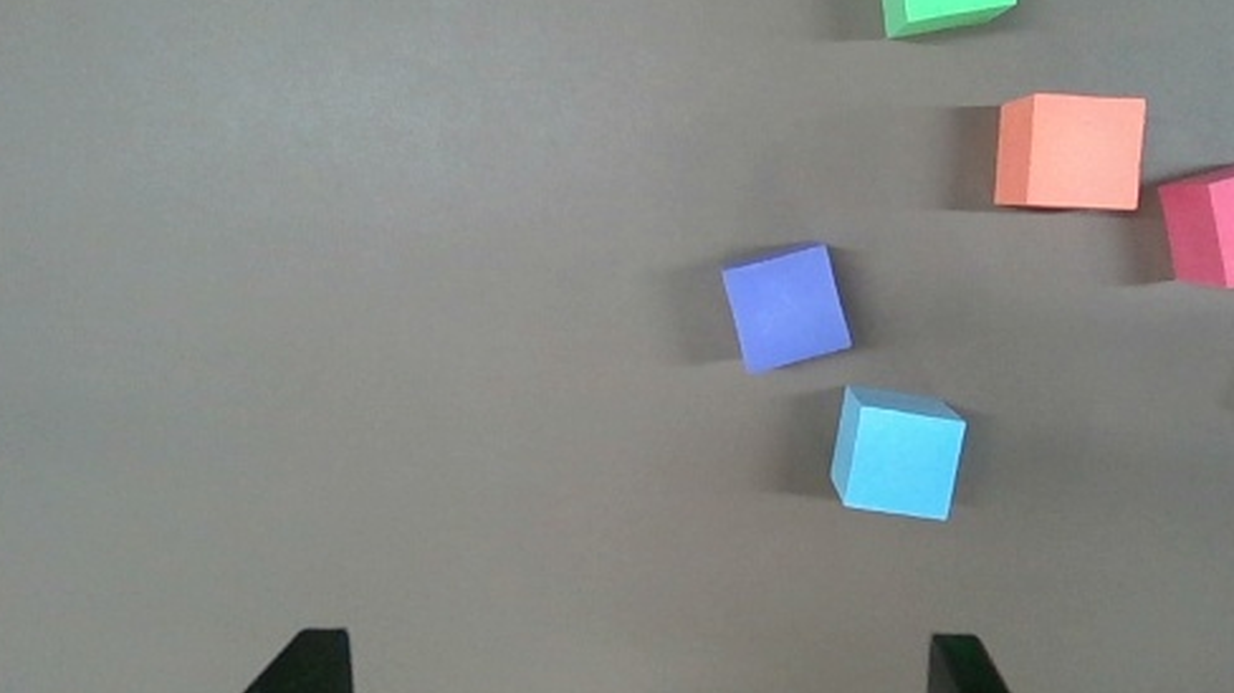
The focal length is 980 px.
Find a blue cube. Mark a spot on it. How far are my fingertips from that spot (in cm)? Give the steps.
Where the fingertips would meet: at (639, 690), depth ≈ 16.4 cm
Blue cube: at (780, 294), depth ≈ 54.4 cm
Forward = object depth - fingertip depth = 54.4 - 16.4 = 38.0 cm
Right of the fingertips ≈ 5.4 cm
Down from the fingertips ≈ -7.6 cm
Total distance = √(forward² + right² + down²) = √(38.0² + 5.4² + (-7.6)²) = 39.1 cm
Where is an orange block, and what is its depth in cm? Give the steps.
Location: (1065, 145)
Edges: (998, 149), (1140, 153)
Apparent size = √((1140 - 998)² + (153 - 149)²) = 142 px
Physical size ≈ 7.7 cm
Depth = focal length · physical size / apparent size = 980 · 7.7 / 142 = 53.1 cm
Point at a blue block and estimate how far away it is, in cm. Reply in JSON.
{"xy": [898, 453], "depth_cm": 55.0}
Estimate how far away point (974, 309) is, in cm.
60.5
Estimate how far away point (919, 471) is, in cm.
55.1
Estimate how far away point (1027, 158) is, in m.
0.538
